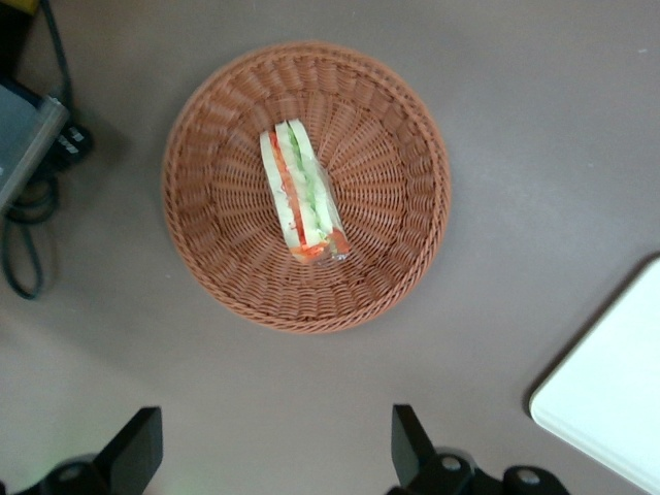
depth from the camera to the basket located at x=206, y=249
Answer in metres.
Around 0.443 m.

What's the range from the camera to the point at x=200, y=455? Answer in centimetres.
Around 54.7 cm.

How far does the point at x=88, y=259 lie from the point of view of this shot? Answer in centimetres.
Around 49.1 cm.

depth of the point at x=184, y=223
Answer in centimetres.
Around 43.0 cm.

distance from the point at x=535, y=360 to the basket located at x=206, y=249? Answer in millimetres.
Around 423 mm.

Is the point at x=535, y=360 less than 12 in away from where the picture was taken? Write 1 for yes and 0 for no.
0

